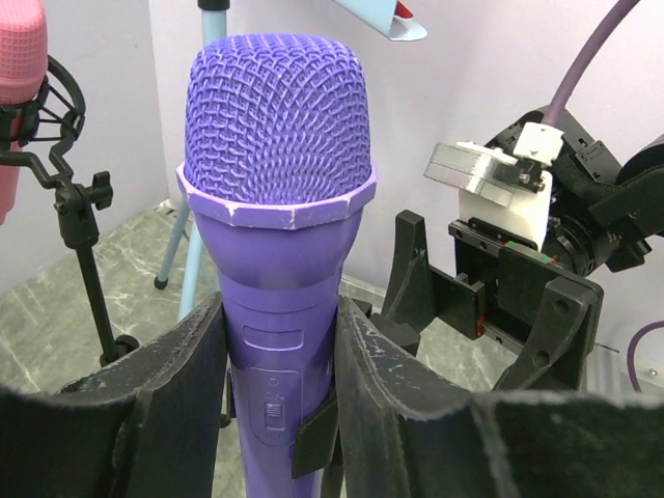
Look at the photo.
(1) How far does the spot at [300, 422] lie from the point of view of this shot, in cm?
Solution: ~13 centimeters.
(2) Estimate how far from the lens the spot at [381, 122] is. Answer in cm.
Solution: ~63 centimeters.
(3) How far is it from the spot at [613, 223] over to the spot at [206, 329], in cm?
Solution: ~29 centimeters.
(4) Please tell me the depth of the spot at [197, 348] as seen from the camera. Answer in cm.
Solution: ~9 centimeters.
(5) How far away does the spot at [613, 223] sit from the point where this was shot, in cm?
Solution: ~30 centimeters.
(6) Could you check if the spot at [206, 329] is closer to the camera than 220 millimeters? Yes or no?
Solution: Yes.
